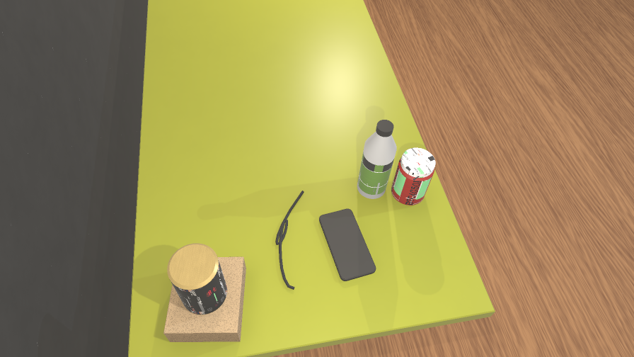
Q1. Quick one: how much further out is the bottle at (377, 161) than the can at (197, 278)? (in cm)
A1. 18.4 centimetres.

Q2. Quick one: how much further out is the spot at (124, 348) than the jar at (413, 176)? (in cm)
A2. 22.8 centimetres.

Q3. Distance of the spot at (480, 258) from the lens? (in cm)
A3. 156.3 centimetres.

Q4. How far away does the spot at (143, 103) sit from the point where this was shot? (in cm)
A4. 106.8 centimetres.

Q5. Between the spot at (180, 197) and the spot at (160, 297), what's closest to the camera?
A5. The spot at (160, 297).

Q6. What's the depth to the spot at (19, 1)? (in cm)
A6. 76.9 centimetres.

